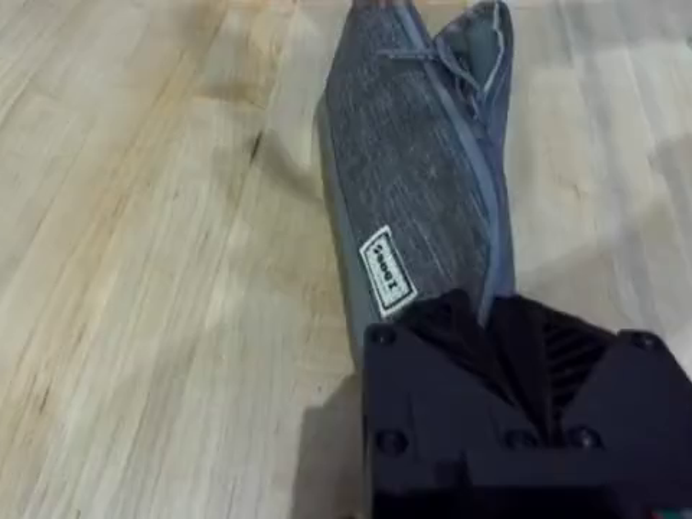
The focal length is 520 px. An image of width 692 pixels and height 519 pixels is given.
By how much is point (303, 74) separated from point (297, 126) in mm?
50

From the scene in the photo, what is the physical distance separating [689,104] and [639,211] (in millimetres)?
149

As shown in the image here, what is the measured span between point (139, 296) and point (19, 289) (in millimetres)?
53

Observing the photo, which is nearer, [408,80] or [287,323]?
[408,80]

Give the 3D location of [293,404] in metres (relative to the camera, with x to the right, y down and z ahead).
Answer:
(-0.024, 0.066, 0.240)

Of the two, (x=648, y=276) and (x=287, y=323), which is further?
(x=648, y=276)

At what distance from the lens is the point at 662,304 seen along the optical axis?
0.310m

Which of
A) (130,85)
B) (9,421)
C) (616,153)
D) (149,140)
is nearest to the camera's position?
(9,421)

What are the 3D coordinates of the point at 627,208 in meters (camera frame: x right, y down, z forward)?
(0.188, -0.034, 0.349)

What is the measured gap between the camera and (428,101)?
220mm

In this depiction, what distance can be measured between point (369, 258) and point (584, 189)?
0.643 feet

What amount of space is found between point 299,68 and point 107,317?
21.3 cm

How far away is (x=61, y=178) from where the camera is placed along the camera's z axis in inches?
11.16

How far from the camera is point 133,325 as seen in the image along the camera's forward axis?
0.247m

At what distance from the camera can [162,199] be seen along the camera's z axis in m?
0.287

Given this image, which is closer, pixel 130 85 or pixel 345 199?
pixel 345 199

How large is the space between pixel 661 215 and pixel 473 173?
218 millimetres

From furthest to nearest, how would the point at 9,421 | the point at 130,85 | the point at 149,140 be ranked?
the point at 130,85, the point at 149,140, the point at 9,421

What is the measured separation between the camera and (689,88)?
441mm

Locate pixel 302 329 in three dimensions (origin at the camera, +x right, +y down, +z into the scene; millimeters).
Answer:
(-22, 35, 261)

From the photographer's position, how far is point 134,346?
0.242 meters

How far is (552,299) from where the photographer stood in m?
0.298

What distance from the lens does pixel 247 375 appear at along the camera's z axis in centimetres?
24.4
